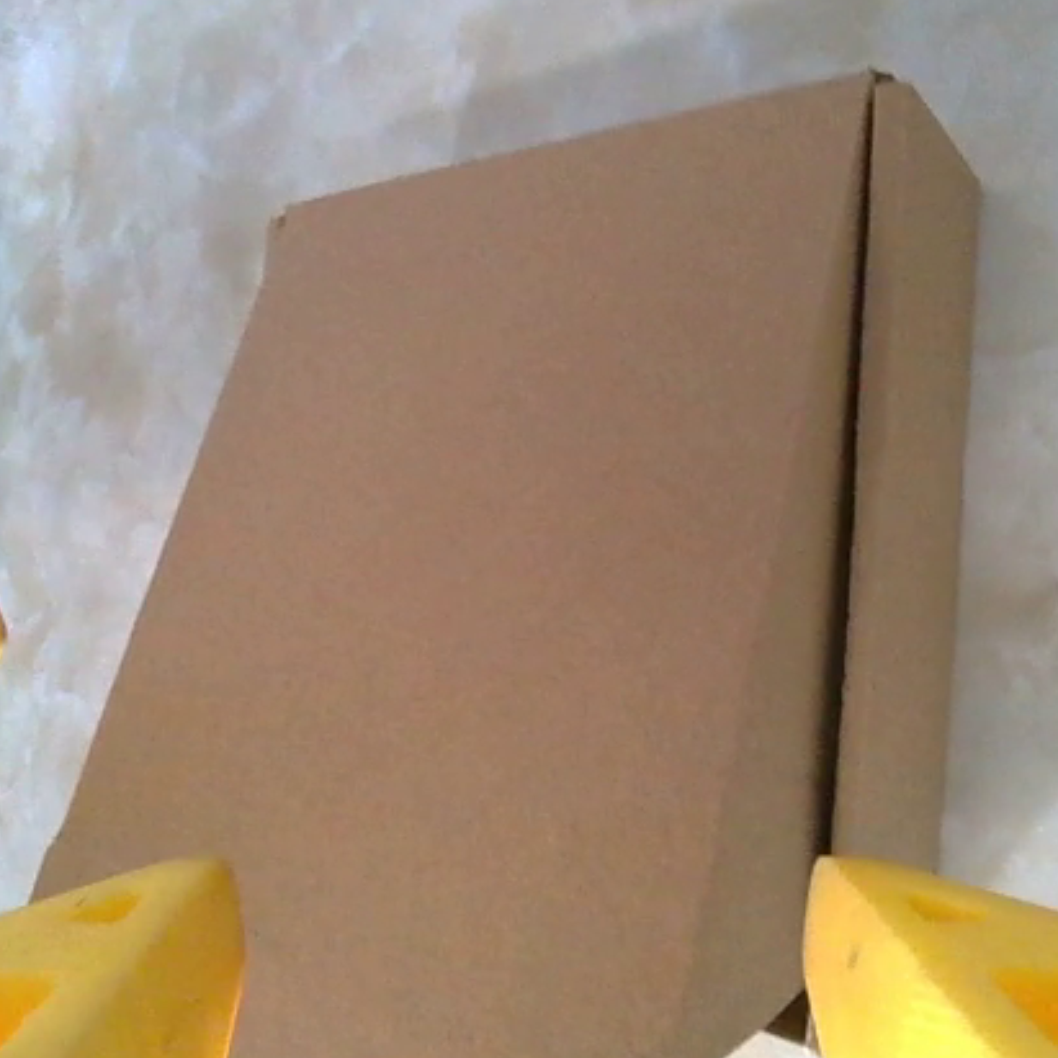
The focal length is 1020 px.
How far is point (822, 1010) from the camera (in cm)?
9.0
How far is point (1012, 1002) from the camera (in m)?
0.065
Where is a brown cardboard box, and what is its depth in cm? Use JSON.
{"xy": [554, 495], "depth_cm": 16.3}
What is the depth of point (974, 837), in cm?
19.0
